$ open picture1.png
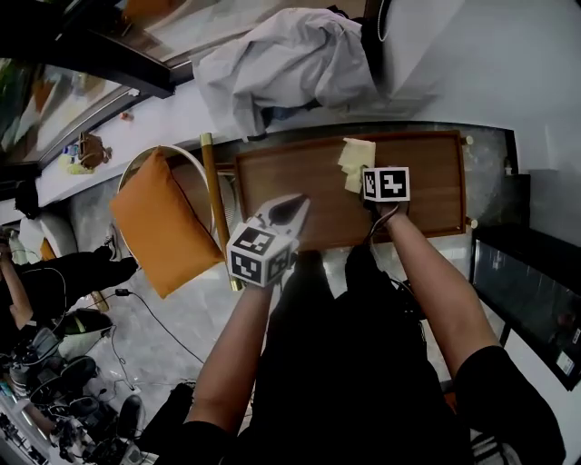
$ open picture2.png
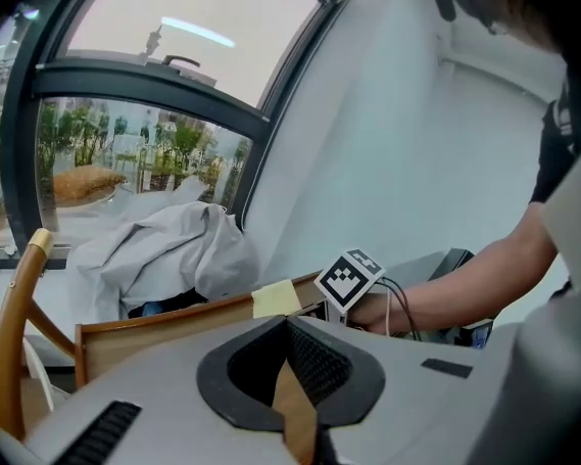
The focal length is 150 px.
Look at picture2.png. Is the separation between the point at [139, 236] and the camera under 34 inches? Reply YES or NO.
YES.
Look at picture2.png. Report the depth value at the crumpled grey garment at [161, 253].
14.4 inches.
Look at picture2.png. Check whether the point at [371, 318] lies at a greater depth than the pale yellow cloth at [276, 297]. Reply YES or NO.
NO.
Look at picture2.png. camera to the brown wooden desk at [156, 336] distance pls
6.0 inches.
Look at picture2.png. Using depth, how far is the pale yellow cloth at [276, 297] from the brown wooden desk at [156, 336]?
8.7 inches.
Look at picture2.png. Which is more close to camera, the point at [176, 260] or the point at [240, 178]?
The point at [176, 260].
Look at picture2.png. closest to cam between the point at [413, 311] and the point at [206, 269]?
The point at [413, 311].
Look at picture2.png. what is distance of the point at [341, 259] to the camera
8.3 inches.
